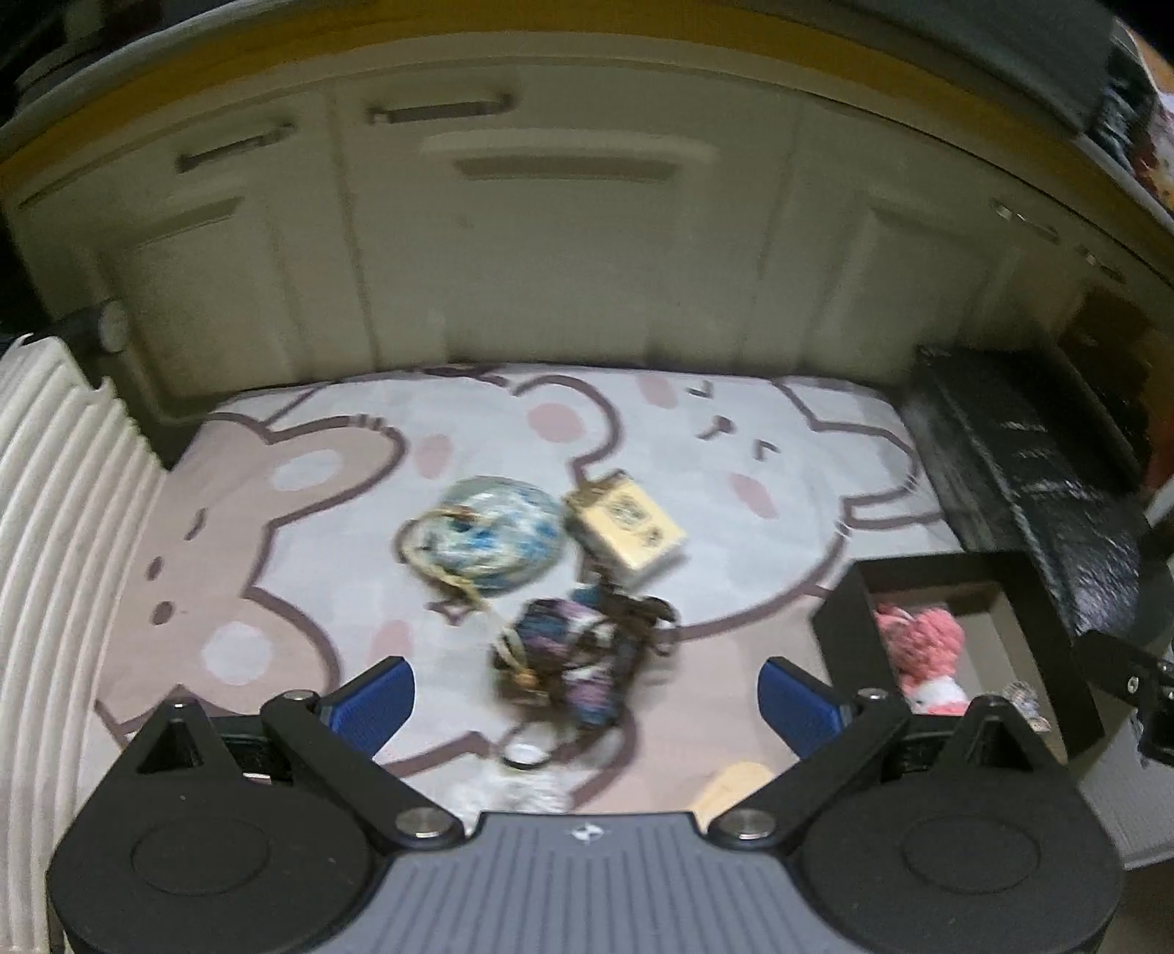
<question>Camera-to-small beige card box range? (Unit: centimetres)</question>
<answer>approximately 37.1 cm</answer>
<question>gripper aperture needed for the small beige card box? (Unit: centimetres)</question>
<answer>approximately 7.9 cm</answer>
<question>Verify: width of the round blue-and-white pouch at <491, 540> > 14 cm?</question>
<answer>no</answer>
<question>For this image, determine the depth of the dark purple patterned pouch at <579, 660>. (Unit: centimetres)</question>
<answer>approximately 28.6 cm</answer>
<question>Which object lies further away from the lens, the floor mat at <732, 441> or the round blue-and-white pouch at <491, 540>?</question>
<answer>the floor mat</answer>
